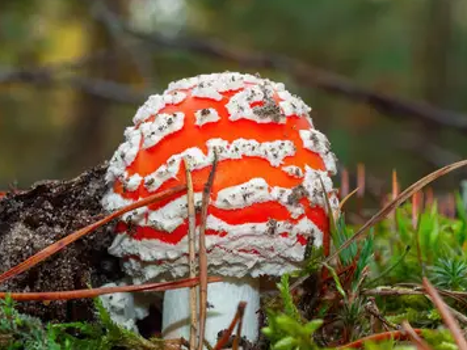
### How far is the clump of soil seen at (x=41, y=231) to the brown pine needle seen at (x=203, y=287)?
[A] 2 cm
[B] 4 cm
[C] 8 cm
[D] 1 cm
[B]

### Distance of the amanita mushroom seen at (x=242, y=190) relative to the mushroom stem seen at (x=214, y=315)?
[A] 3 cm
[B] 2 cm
[A]

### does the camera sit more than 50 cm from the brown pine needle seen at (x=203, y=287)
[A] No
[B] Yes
[A]

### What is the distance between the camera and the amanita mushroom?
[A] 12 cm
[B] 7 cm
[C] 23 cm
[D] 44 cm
[C]

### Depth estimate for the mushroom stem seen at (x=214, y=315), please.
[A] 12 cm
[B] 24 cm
[B]

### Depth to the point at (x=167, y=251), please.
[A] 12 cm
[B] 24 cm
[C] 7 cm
[B]

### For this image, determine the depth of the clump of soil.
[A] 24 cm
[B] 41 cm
[A]

